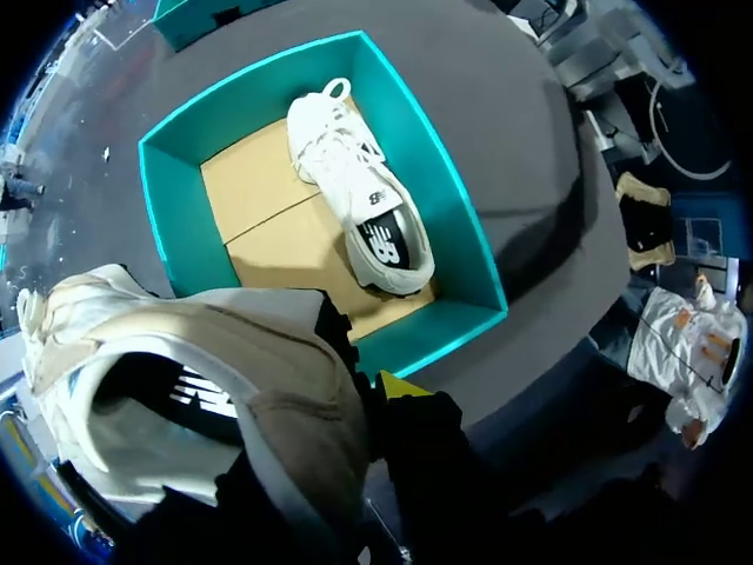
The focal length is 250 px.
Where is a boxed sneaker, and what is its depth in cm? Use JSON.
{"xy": [360, 194], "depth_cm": 23.5}
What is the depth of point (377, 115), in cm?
27.8
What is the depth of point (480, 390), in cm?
39.8
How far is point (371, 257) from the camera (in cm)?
24.9
